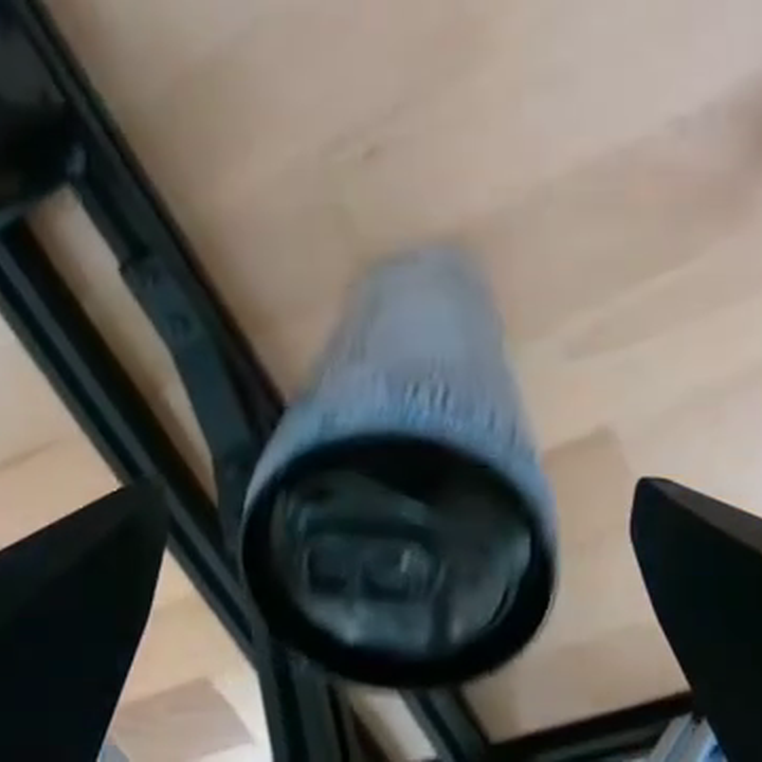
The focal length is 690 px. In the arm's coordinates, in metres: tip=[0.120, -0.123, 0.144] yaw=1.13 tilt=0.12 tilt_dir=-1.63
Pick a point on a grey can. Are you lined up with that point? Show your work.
Grey can: pixel (396, 424)
Spot straight below the gripper: (391, 462)
Error right in the image ~ 0.000 m
Error up in the image ~ 0.007 m
Image right, in the arm's axes = (cos(yaw), sin(yaw)) = (cos(1.13), sin(1.13)) = (0.427, 0.904)
Image up, in the arm's axes = (-sin(yaw), cos(yaw)) = (-0.904, 0.427)
Move = error right * image right + error up * image up = 0.000 * (0.427, 0.904) + 0.007 * (-0.904, 0.427) = (-0.006, 0.003) m
New position = tip + move = (0.120, -0.123) + (-0.006, 0.003) = (0.114, -0.120) m
Distance to move = sqrt((-0.006)**2 + 0.003**2) = 0.007 m
Lined up (within 0.02 m)? 0.007 < 0.02, so yes
